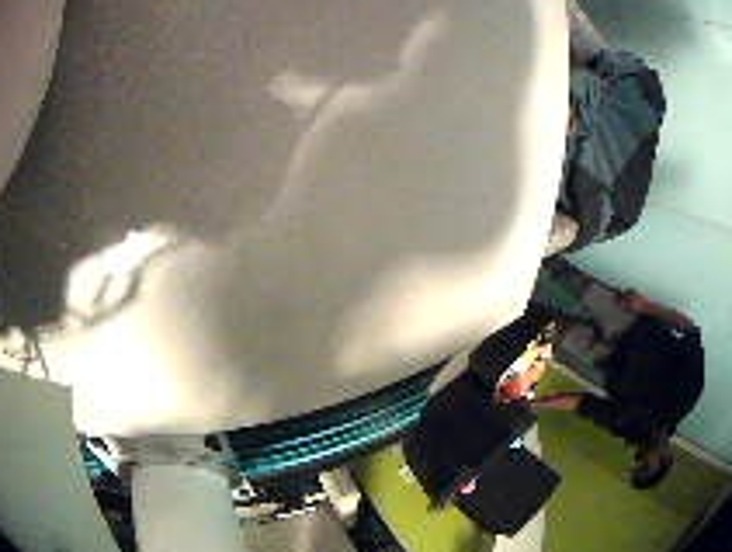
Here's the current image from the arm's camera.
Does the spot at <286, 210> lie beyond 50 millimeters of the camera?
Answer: Yes.
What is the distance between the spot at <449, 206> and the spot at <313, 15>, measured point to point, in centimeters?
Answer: Roughly 11.9 centimeters.
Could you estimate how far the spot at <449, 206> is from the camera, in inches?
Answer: Roughly 5.7 inches.
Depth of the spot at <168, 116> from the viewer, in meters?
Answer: Roughly 0.062 meters.
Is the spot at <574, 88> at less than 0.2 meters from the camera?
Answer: No.
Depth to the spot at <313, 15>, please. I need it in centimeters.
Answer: Roughly 6.5 centimeters.
